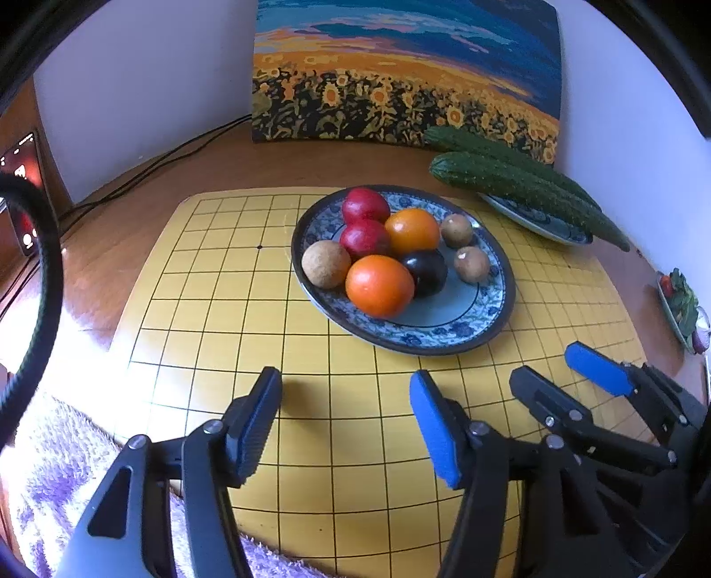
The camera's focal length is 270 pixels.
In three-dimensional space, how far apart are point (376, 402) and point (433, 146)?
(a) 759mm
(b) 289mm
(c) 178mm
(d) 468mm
b
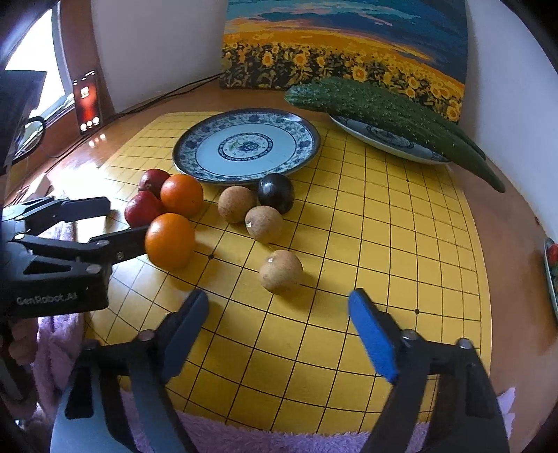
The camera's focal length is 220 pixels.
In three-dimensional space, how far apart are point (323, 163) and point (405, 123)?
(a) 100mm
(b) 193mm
a
